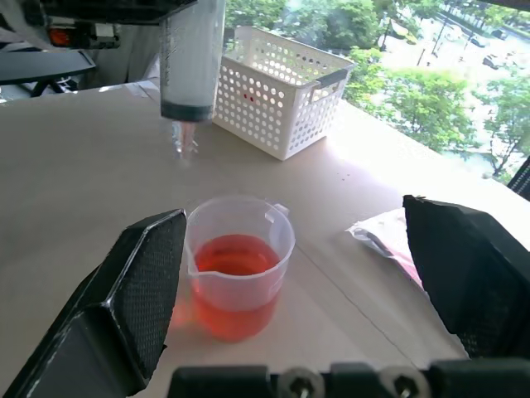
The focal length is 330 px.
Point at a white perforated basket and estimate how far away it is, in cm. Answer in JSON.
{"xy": [280, 89], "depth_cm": 45.4}
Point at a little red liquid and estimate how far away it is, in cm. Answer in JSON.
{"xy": [233, 254], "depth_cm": 33.2}
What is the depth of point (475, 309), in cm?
6.9
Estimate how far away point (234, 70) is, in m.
0.49
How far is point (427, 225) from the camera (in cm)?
8.7
